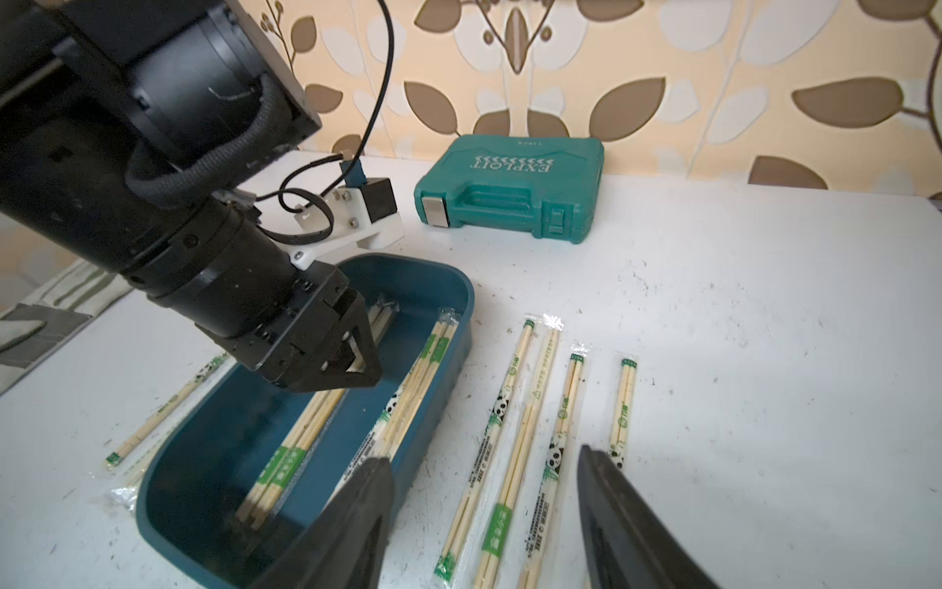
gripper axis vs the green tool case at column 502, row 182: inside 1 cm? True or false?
False.
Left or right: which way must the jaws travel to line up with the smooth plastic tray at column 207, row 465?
Left.
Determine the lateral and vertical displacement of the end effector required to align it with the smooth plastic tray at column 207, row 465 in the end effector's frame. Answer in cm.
Left 20.7 cm, down 13.5 cm.
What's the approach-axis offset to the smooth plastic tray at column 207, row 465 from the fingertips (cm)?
10.4 cm.
